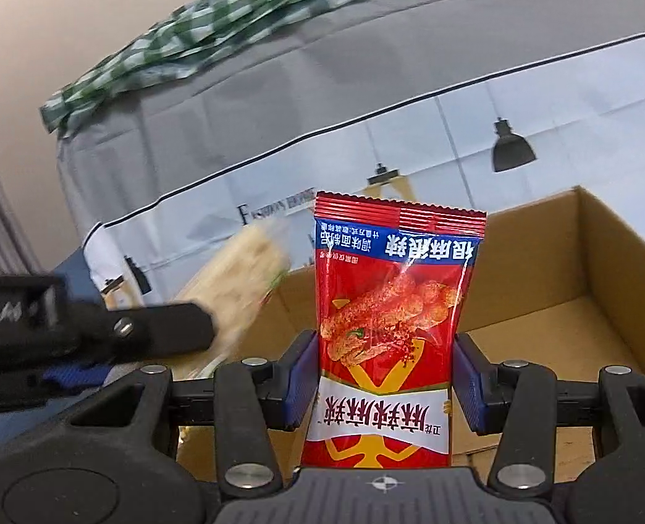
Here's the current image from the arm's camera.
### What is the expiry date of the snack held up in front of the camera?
Can't tell from the photo.

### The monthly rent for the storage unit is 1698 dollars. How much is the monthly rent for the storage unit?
1698 dollars

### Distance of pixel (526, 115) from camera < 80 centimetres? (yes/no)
Yes.

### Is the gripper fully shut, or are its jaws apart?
Its jaws are apart, with a packet between them.

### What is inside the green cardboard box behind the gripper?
The cardboard box is brown, not green.

